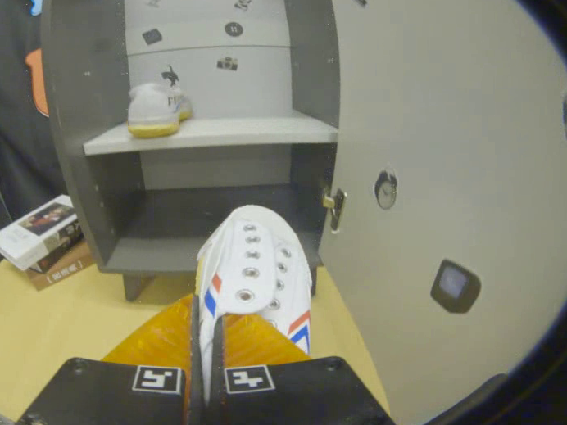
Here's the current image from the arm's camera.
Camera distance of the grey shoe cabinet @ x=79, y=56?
21.8 cm
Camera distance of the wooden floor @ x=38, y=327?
29.1 cm
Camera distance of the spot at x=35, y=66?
44.5 cm
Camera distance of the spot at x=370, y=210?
28.9 cm
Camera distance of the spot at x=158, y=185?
53.2 cm
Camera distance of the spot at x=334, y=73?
31.2 cm
